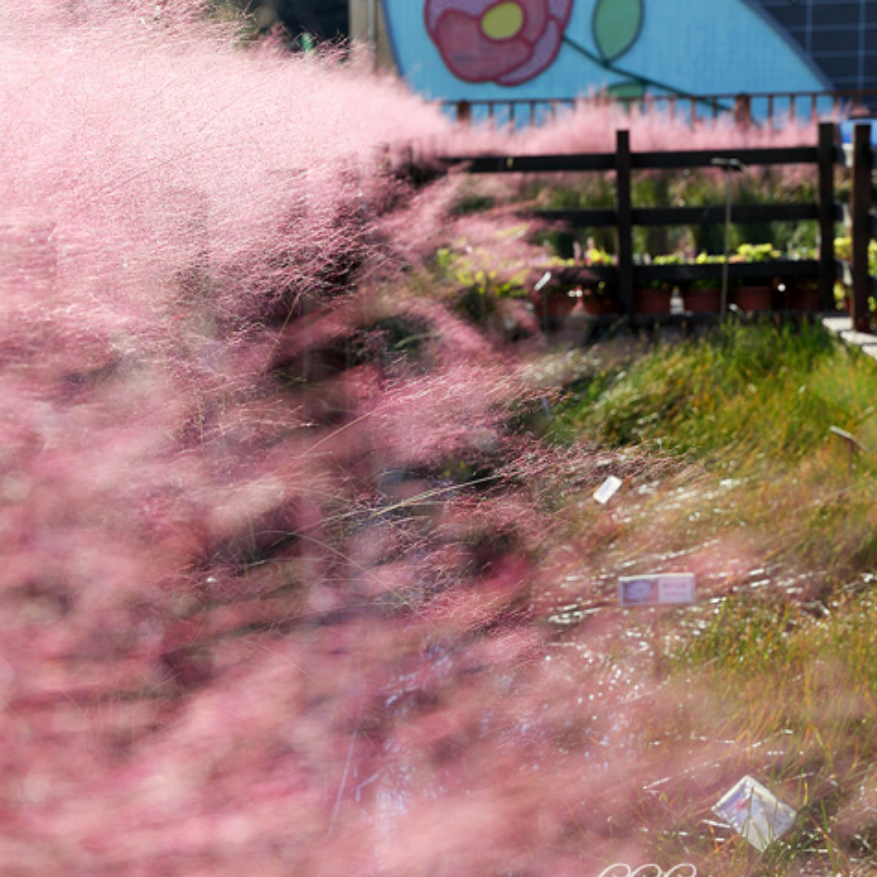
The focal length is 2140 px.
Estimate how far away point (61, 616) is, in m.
3.783
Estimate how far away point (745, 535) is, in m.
6.565
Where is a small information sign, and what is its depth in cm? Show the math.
Location: (754, 813)
Opposite edges: (724, 796), (785, 830)
Size in the image = √((785 - 724)² + (830 - 796)²) = 70 px
Physical size ≈ 16.0 cm
Distance = focal length × physical size / size in the image = 2140 × 16.0 / 70 = 489.1 cm
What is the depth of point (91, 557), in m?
3.770
